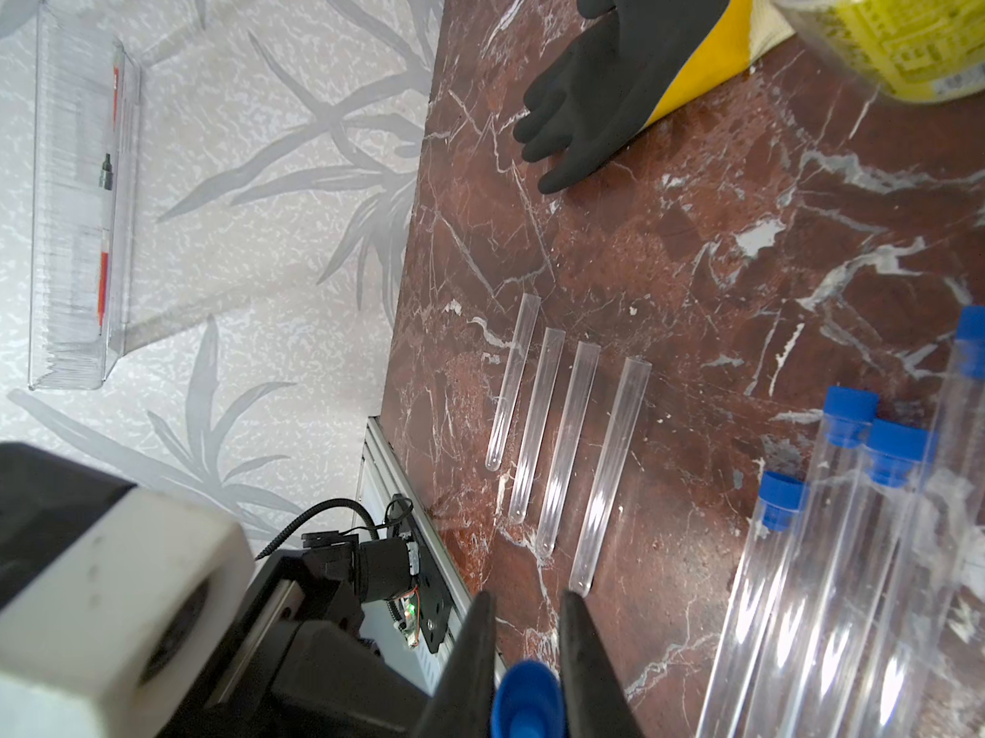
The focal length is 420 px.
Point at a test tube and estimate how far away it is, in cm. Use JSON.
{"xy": [527, 311], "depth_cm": 34.5}
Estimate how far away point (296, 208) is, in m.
0.607
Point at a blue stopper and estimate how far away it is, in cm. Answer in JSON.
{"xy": [897, 444], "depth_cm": 14.0}
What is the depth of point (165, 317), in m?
0.572
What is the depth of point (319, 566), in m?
0.159
